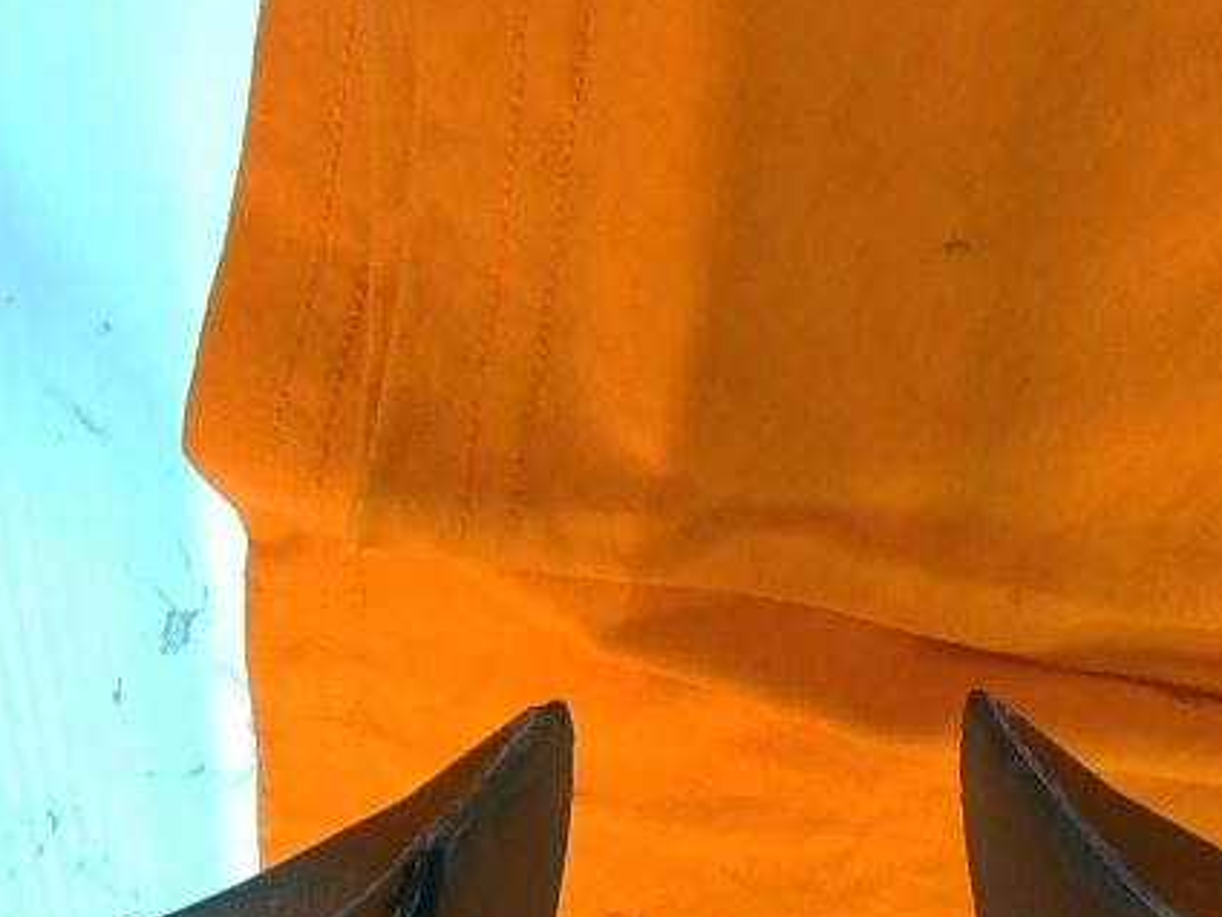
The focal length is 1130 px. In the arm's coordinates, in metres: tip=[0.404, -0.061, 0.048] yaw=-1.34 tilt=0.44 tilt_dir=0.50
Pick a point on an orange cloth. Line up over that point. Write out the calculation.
Orange cloth: pixel (779, 324)
Spot straight below the gripper: (788, 623)
Offset right in the picture ≈ -0.001 m
Offset up in the picture ≈ 0.047 m
Picture right, in the arm's axes = (cos(yaw), sin(yaw)) = (cos(-1.34), sin(-1.34)) = (0.229, -0.973)
Picture up, in the arm's axes = (-sin(yaw), cos(yaw)) = (0.973, 0.229)
Move = offset right * picture right + offset up * picture up = -0.001 * (0.229, -0.973) + 0.047 * (0.973, 0.229) = (0.046, 0.012) m
New position = tip + move = (0.404, -0.061) + (0.046, 0.012) = (0.450, -0.049) m
Length of the move = sqrt(0.046^2 + 0.012^2) = 0.048 m
Lined up before moving (within 0.02 m)? 0.048 >= 0.02, so no
